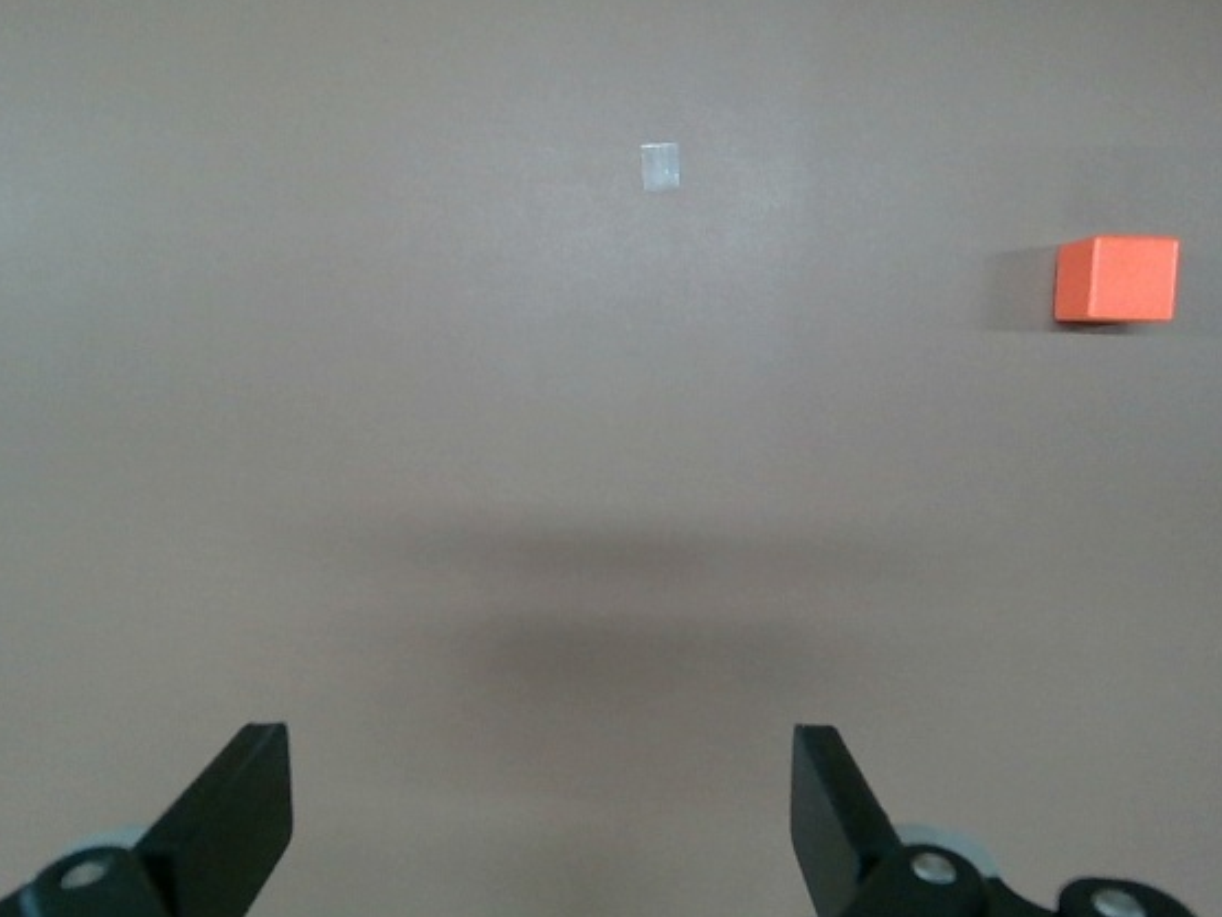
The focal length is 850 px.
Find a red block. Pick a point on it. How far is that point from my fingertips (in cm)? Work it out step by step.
Where the fingertips would meet: at (544, 743), depth ~ 16.4 cm
Red block: at (1111, 278), depth ~ 51.2 cm
Forward = object depth - fingertip depth = 51.2 - 16.4 = 34.8 cm
Right of the fingertips ~ 32.1 cm
Down from the fingertips ~ -14.9 cm
Straight-line distance = sqrt(forward**2 + right**2 + down**2) = sqrt(34.8**2 + 32.1**2 + (-14.9)**2) = 49.6 cm
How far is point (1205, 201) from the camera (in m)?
0.544
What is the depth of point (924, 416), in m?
0.569
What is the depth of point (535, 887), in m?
0.619
